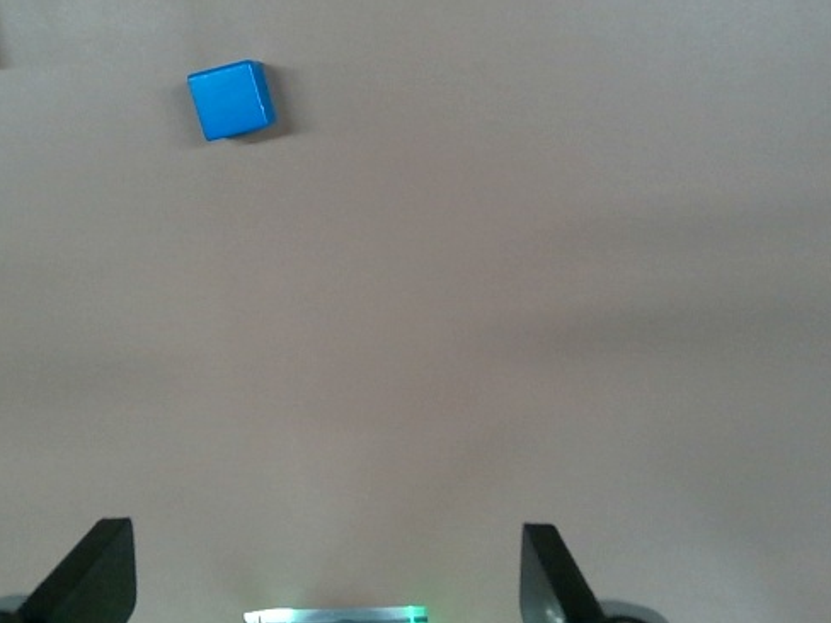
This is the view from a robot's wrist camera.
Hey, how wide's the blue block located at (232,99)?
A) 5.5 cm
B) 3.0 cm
A)

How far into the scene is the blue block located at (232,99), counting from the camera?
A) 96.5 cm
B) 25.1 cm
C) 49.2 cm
C)

